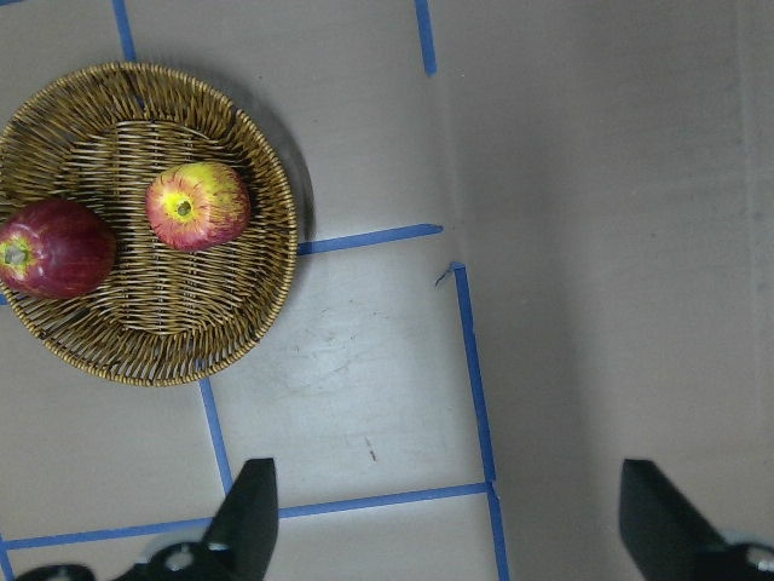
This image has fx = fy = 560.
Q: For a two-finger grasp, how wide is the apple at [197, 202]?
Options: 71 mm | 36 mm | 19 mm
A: 71 mm
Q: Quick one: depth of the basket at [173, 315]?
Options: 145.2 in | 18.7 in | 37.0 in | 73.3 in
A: 18.7 in
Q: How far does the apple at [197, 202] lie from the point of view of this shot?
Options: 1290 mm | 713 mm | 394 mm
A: 394 mm
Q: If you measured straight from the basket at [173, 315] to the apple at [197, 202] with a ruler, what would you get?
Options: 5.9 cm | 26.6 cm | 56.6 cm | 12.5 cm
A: 12.5 cm
